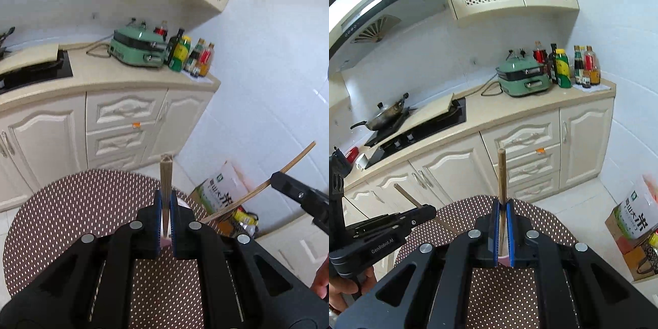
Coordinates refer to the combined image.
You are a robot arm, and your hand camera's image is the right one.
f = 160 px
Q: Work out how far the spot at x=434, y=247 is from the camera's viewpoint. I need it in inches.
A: approx. 2.6 in
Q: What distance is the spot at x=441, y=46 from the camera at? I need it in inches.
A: approx. 32.3 in
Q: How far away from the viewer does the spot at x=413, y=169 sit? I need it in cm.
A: approx. 76.4 cm
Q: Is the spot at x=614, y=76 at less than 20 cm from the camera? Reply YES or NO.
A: NO
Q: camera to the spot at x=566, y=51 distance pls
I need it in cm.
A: approx. 87.7 cm
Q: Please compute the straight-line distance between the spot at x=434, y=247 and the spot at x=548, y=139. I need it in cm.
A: approx. 80.9 cm
